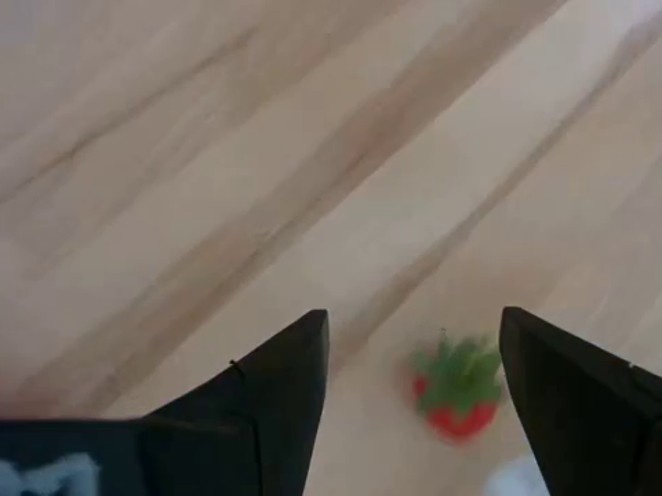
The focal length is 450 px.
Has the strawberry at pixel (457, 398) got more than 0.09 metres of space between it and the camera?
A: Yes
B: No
A
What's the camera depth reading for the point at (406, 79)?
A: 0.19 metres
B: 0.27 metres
A
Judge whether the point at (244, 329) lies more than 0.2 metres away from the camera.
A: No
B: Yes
A
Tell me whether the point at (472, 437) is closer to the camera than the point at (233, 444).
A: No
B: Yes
A
